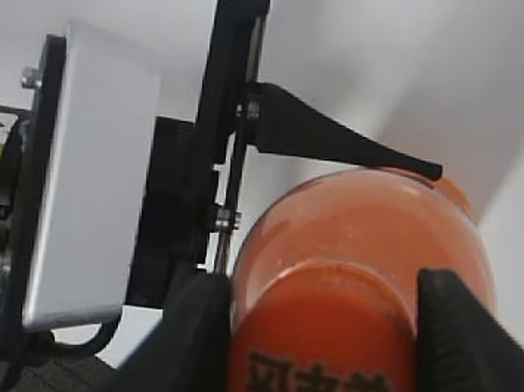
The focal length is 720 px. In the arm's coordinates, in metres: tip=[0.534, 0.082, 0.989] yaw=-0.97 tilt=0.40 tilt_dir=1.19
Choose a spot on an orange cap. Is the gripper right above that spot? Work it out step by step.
Orange cap: at (322, 357)
Going straight down, the gripper lands at: (327, 327)
Error right in the image ≈ 0.003 m
Error up in the image ≈ 0.001 m
Image right, in the arm's axes = (cos(yaw), sin(yaw)) = (cos(-0.97), sin(-0.97)) = (0.565, -0.825)
Image up, in the arm's axes = (-sin(yaw), cos(yaw)) = (0.825, 0.565)
Move = error right × image right + error up × image up = 0.003 × (0.565, -0.825) + 0.001 × (0.825, 0.565) = (0.003, -0.002) m
Target = tip + move = (0.534, 0.082) + (0.003, -0.002) = (0.537, 0.080) m
Length of the move = √(0.003² + (-0.002)²) = 0.004 m
Lined up (within 0.02 m)? 0.004 < 0.02, so yes
